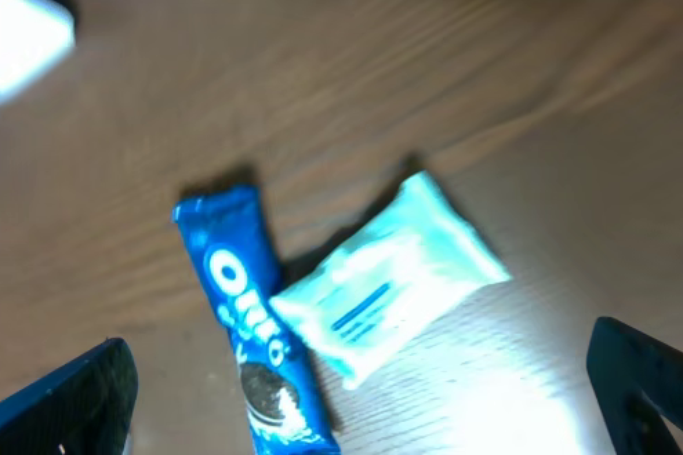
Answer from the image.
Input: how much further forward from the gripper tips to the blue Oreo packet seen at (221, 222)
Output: 18.0 cm
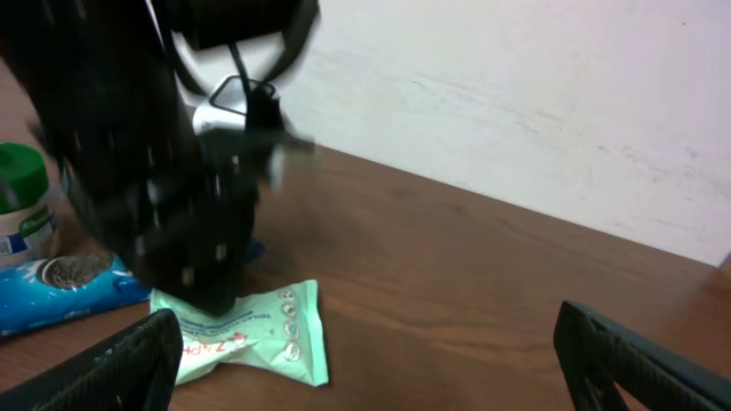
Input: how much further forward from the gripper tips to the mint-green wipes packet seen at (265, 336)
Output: 12.1 cm
